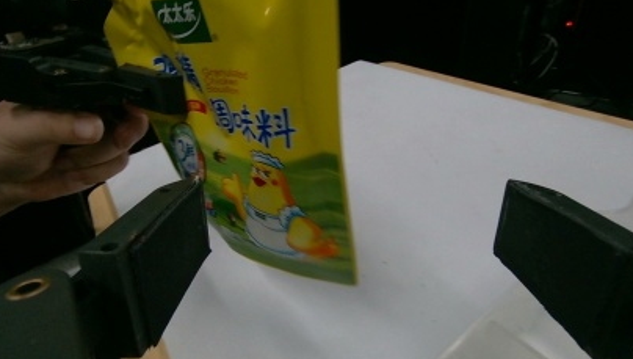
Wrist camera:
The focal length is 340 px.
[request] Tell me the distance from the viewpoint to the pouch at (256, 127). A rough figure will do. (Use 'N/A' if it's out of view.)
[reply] The pouch at (256, 127) sits about 17 cm away.
